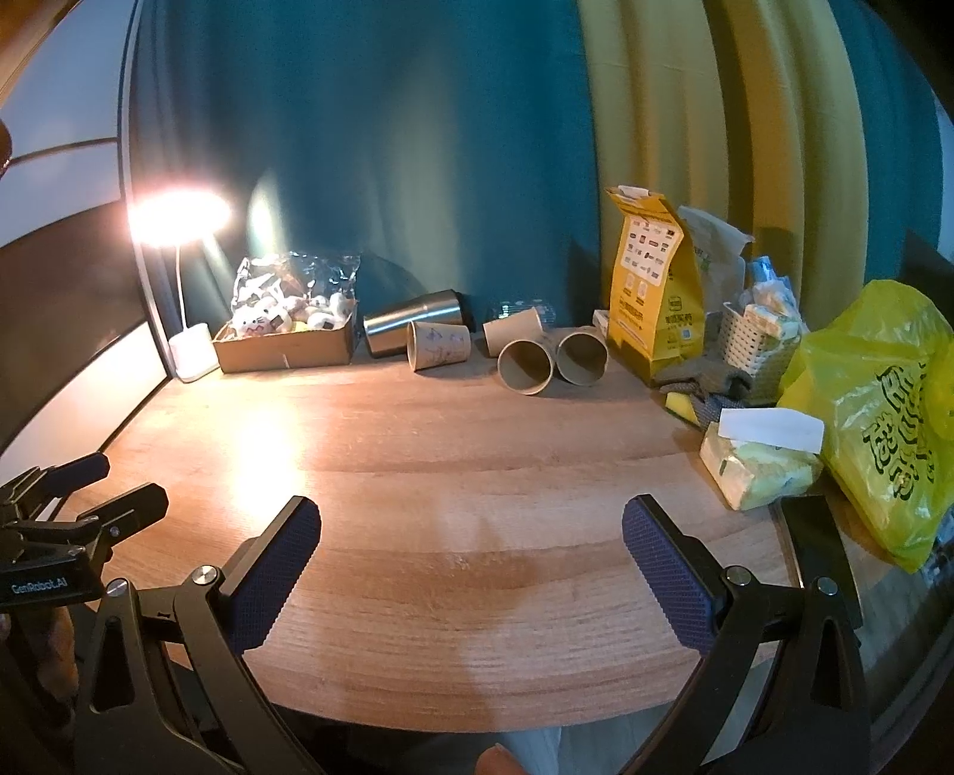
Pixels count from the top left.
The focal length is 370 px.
Q: Compared with the brown paper cup at <432, 343>, is the yellow box at <657, 313> the object that calls for a wider grip from the robot hand?
A: Yes
Q: The yellow box at <657, 313> is bigger than the brown paper cup at <432, 343> in real life: false or true?
A: True
Q: Which side border of the image, left or right, has more space between it and the yellow box at <657, 313>?
A: Left
